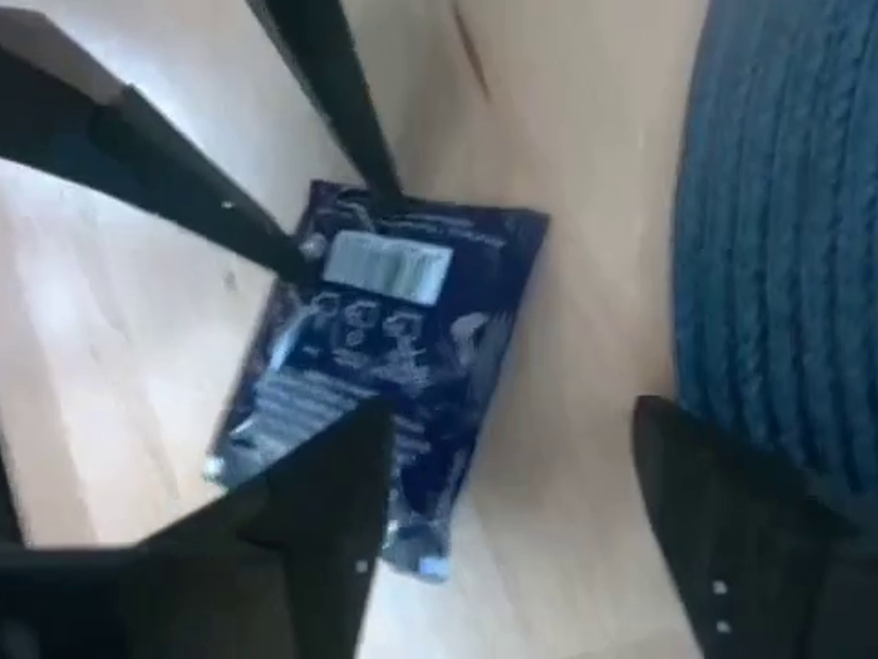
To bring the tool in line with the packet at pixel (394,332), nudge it left.
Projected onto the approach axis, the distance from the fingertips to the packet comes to 2.5 centimeters.
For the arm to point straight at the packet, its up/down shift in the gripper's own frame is 1.0 centimeters up.
